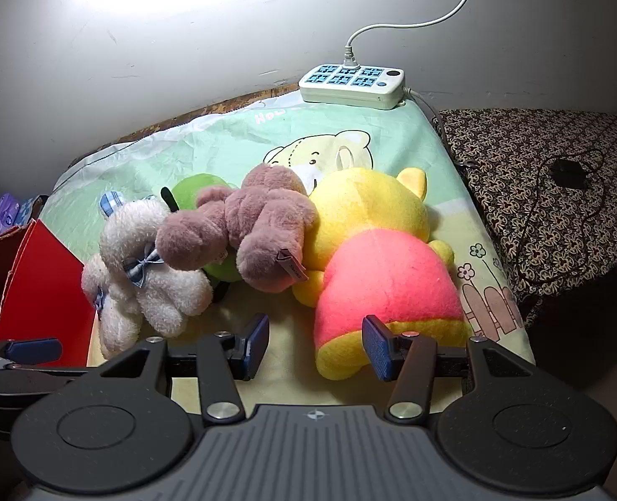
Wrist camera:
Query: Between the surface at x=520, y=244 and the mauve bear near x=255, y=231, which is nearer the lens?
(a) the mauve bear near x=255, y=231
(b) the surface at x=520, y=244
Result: a
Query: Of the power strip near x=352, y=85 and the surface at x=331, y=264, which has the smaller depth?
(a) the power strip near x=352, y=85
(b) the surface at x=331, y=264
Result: b
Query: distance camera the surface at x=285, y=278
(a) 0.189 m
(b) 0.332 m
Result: a
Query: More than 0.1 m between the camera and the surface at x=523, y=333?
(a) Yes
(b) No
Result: a
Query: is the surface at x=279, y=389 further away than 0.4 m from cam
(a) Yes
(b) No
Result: b
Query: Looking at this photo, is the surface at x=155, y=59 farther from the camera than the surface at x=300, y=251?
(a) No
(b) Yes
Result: b
